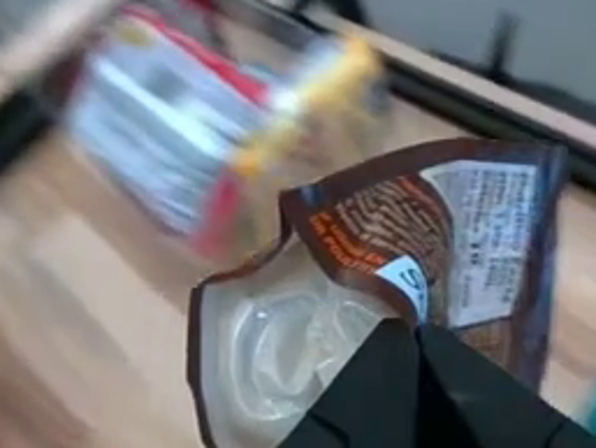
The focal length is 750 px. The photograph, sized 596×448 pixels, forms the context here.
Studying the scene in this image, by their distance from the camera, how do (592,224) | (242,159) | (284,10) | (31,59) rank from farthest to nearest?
(31,59), (284,10), (592,224), (242,159)

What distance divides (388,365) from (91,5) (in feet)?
2.49

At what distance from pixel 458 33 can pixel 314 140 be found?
1.50 meters

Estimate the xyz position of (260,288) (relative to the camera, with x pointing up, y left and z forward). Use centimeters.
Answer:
(-1.1, 0.6, 13.1)

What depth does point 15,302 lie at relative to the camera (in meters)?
0.59

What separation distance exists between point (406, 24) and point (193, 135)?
5.066 feet

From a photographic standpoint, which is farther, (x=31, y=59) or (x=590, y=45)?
(x=590, y=45)

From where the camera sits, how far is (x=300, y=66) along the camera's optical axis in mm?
433

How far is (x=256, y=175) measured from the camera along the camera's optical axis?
42.0 cm

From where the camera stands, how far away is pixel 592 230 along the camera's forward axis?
1.459ft

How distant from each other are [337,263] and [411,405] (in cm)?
5.2

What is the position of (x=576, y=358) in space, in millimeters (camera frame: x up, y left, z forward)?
(-74, -154, 405)

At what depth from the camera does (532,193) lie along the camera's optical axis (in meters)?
0.14

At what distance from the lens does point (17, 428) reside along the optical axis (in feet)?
1.71

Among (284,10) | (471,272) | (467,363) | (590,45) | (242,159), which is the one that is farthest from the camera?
(590,45)

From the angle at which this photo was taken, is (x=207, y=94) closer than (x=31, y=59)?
Yes

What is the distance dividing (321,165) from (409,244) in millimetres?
313

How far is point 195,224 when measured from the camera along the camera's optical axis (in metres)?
0.47

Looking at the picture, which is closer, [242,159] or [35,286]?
[242,159]

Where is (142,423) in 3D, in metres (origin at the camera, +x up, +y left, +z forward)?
(-0.127, 0.098, 0.486)

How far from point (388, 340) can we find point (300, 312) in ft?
0.11

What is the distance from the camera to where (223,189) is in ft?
1.51

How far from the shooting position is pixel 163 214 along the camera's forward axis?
473 mm
